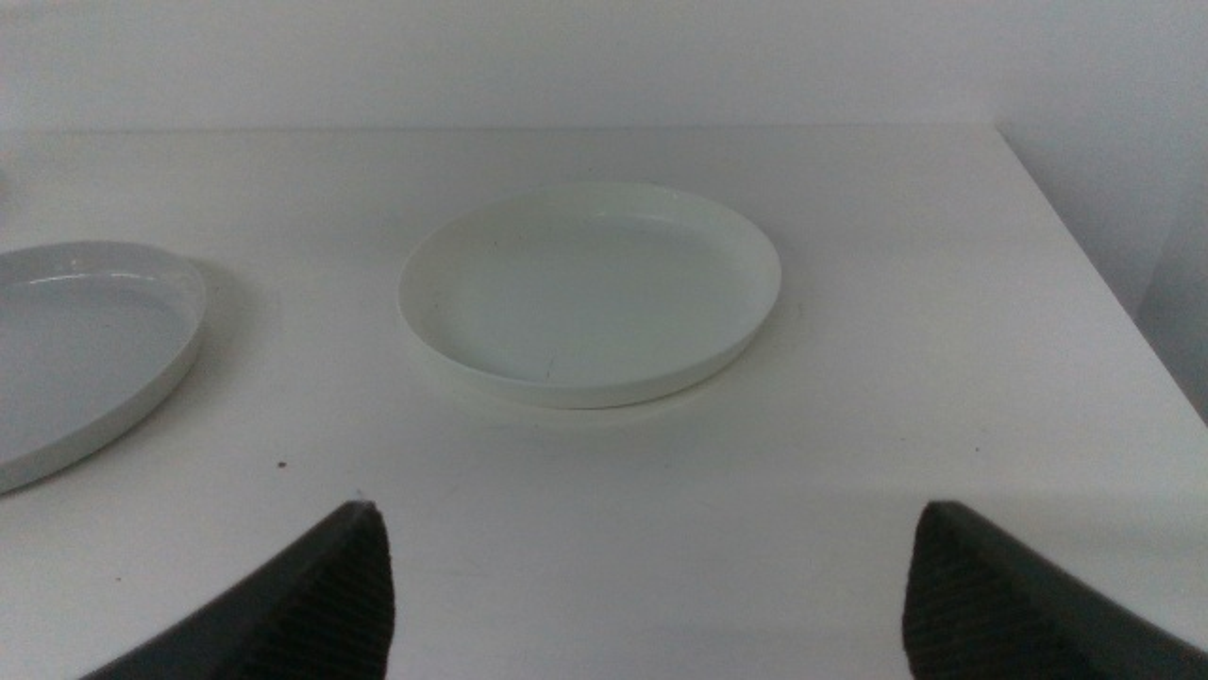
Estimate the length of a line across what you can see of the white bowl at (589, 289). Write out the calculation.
True size ≈ 17.9 cm
Edges: (399, 296), (778, 296)
Size in the image = 778 − 399 = 379 px
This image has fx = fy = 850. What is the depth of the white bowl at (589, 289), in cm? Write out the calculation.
Distance = focal length × true size ÷ size in the image = 850 × 17.9 ÷ 379 = 40.1 cm
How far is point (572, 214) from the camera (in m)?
0.49
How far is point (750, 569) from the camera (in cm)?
28.8
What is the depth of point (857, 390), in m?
0.36
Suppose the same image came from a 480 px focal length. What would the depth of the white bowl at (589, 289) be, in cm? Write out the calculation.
Distance = focal length × true size ÷ size in the image = 480 × 17.9 ÷ 379 = 22.7 cm
